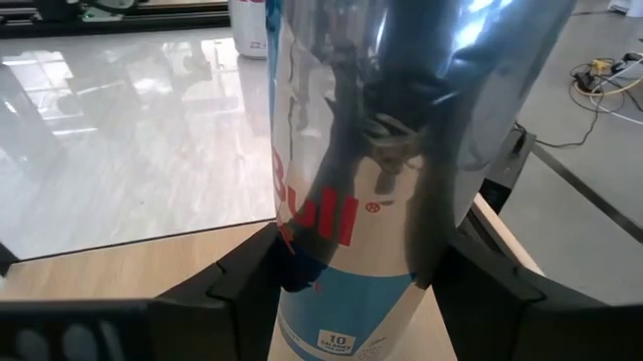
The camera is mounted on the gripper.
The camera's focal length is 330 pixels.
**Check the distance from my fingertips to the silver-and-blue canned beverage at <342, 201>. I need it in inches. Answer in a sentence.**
The gap from the gripper tips to the silver-and-blue canned beverage at <342, 201> is around 1.7 inches.

